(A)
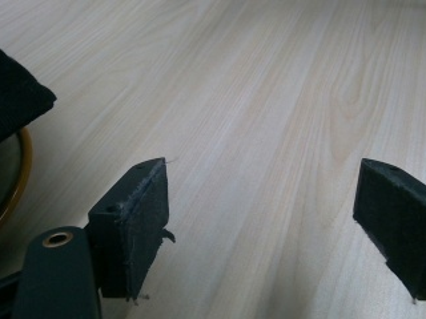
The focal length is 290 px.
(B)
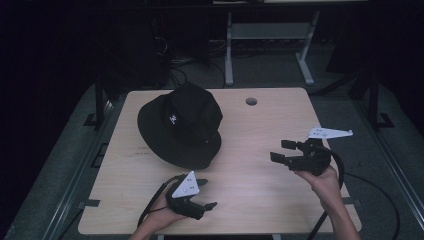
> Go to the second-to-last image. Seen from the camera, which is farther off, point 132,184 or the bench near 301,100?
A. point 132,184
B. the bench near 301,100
B
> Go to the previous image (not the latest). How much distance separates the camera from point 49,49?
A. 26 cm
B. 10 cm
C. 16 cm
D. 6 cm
A
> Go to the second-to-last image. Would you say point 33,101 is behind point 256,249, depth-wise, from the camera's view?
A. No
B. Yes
A
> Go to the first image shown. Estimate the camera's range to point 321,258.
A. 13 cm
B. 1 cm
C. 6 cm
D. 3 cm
A
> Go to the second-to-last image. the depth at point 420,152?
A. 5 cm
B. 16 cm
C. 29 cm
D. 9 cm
B
